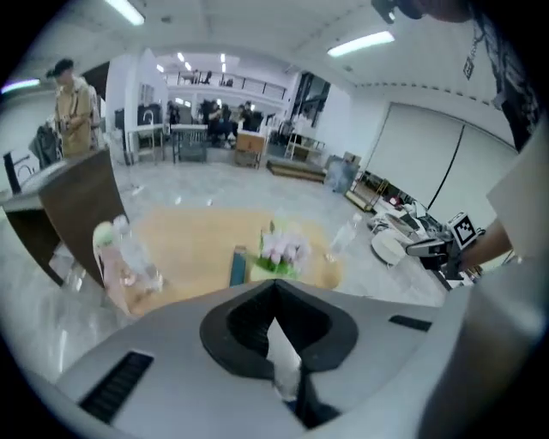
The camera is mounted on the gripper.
Between the point at x=196, y=143 and the point at x=252, y=243, the one that comes first in depth is the point at x=252, y=243.
Measured from the camera, the point at x=184, y=296 is 0.30 m away.
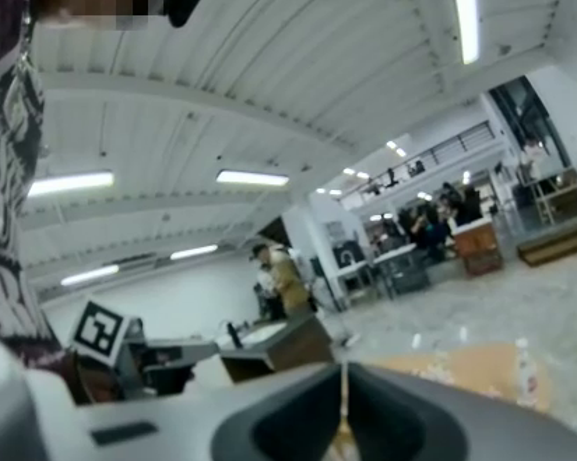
Between the point at x=203, y=168 and the point at x=358, y=309, the one that comes first in depth is the point at x=203, y=168.
Measured from the camera, the point at x=414, y=109 is 2.82 m away.
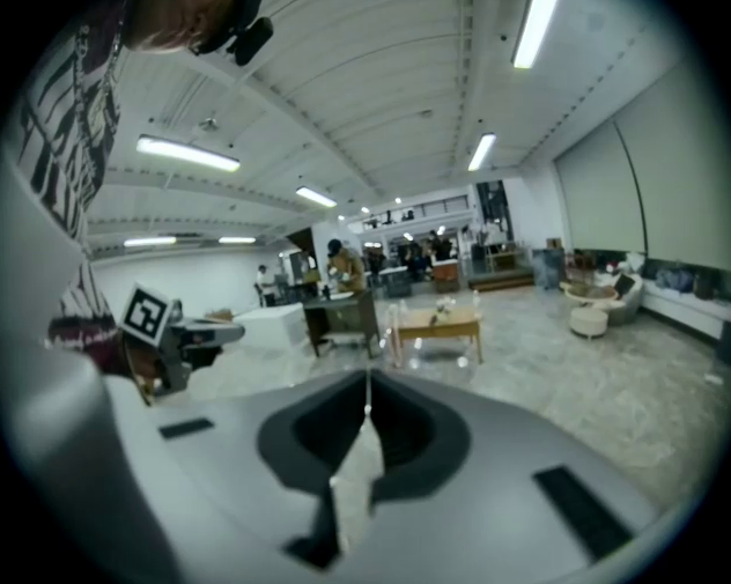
Between the point at x=234, y=387 and the point at x=253, y=233, the one that comes first in depth is the point at x=234, y=387.
Measured from the camera, the point at x=408, y=313 is 1.87 m away.
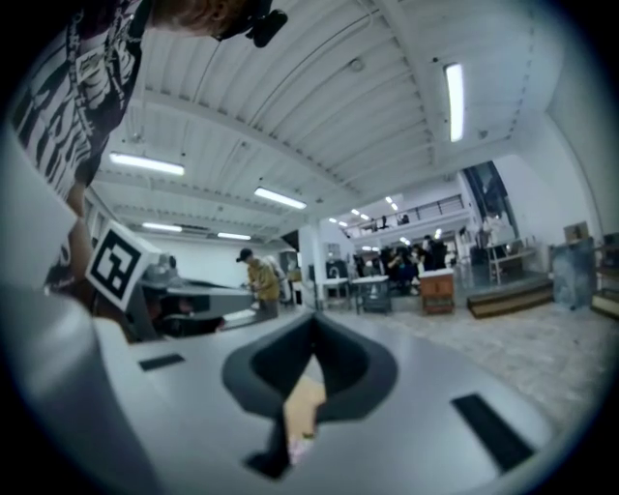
Between the point at x=309, y=138 and the point at x=384, y=307, the one that comes first in depth is the point at x=309, y=138.
Measured from the camera, the point at x=191, y=159 is 1.66 m away.
